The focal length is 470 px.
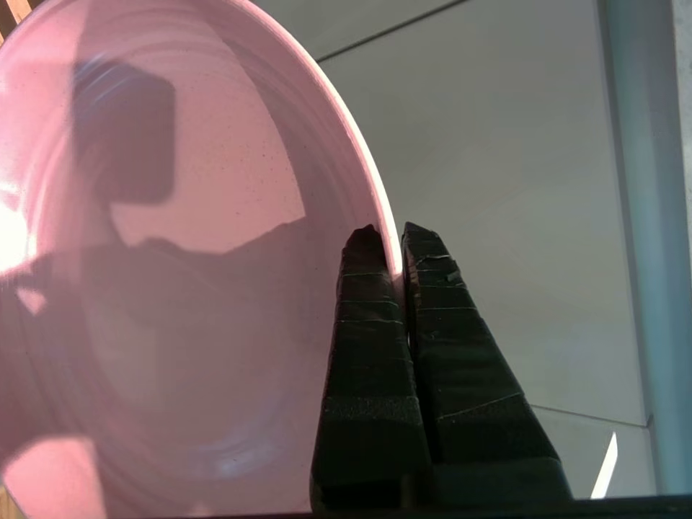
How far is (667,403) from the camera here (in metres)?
0.29

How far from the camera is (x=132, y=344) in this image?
185mm

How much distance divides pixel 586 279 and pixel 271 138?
0.787 feet

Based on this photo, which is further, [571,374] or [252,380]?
[571,374]

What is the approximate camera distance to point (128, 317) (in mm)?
185

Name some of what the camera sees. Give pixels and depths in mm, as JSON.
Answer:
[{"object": "pink plate", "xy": [137, 288], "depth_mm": 183}]

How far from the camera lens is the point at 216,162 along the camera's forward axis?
16.1 centimetres

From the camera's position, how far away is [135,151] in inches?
6.81

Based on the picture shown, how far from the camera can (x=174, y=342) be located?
17.9 cm

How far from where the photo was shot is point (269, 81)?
14.3cm

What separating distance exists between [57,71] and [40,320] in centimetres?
9.4

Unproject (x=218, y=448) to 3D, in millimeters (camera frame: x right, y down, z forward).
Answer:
(-46, 68, 169)

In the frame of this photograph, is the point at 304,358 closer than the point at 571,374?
Yes

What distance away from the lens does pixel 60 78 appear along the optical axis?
0.16 metres

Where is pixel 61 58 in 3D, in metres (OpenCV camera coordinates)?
(-0.095, -0.067, 0.160)

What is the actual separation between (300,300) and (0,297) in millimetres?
120
